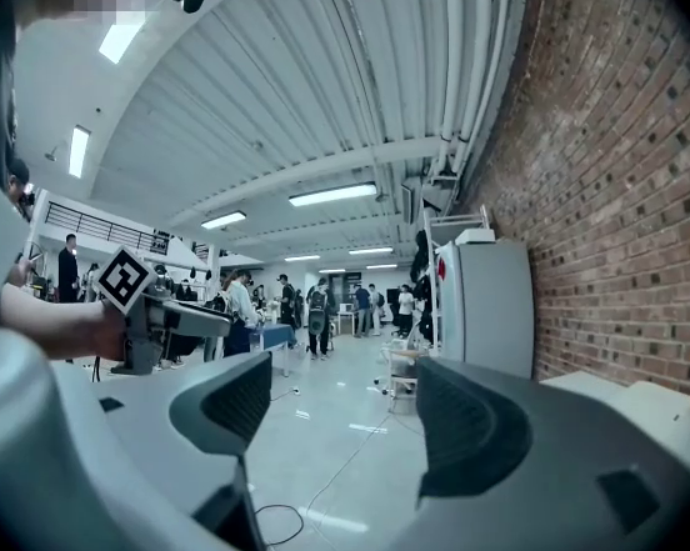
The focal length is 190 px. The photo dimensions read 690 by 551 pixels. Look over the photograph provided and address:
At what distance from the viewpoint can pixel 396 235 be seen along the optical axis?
4.749 metres

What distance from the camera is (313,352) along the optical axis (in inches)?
142.32

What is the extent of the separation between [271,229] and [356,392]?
4016 mm

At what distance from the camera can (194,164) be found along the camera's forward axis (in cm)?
203.1

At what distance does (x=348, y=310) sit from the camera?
4.866 m

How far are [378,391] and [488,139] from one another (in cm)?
304.9

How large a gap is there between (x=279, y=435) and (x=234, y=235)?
15.010ft

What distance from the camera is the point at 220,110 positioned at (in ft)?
4.350

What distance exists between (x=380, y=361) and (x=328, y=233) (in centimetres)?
312.8

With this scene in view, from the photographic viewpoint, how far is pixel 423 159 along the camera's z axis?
2.187m

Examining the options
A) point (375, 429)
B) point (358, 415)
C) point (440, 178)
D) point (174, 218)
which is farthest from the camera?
point (174, 218)

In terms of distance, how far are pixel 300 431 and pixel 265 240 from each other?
4.232 meters

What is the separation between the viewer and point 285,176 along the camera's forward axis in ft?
7.695

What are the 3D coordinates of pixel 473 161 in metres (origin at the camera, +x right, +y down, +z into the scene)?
(1.482, -1.288, 1.704)

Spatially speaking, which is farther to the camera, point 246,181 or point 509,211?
point 246,181

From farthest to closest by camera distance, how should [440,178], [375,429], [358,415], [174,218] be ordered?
[174,218], [440,178], [358,415], [375,429]

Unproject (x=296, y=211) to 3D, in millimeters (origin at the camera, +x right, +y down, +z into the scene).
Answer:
(-998, -1317, 3695)

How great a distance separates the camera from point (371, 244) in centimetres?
502.1

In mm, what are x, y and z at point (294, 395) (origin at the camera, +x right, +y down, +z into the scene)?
(-598, 1441, 2021)

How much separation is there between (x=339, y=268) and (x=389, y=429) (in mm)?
3877

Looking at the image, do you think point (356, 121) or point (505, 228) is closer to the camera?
point (505, 228)

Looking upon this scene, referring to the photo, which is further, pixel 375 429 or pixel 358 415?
pixel 358 415

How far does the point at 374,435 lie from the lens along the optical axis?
1.337m
